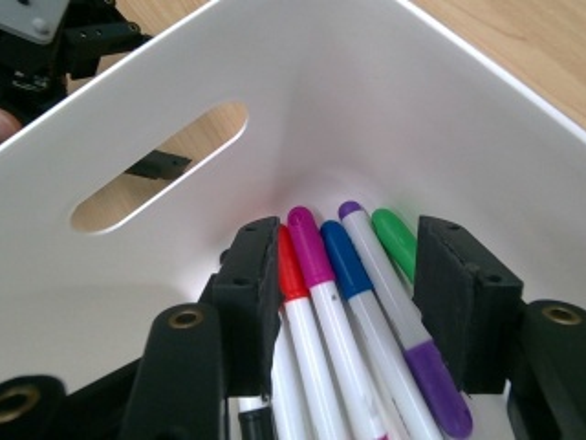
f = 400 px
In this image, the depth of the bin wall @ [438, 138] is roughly 15 centimetres.
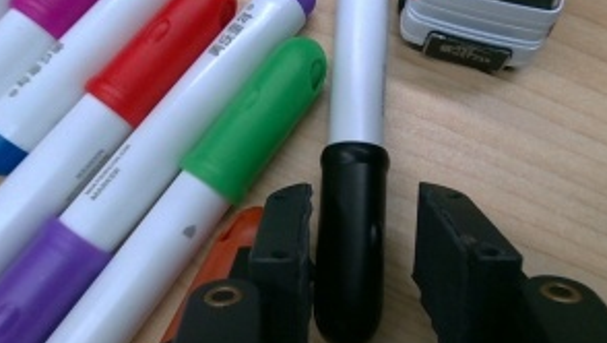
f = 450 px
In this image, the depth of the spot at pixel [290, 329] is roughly 7 centimetres.
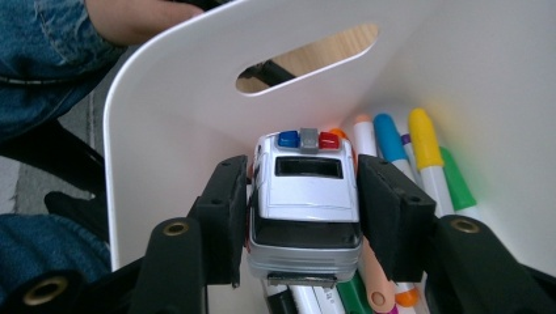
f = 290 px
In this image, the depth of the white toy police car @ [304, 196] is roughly 9 centimetres.
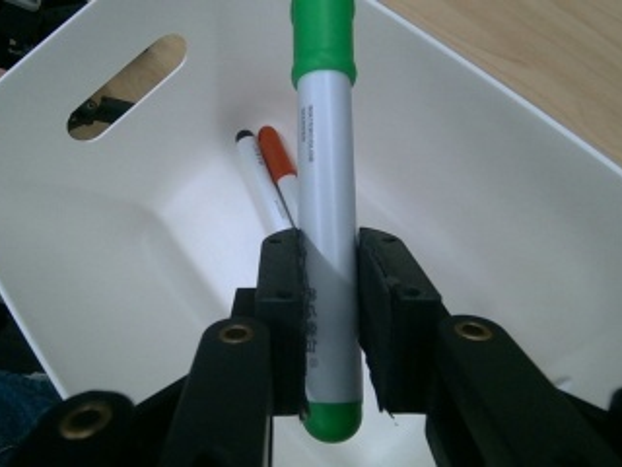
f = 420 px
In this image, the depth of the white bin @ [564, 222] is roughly 18 centimetres.
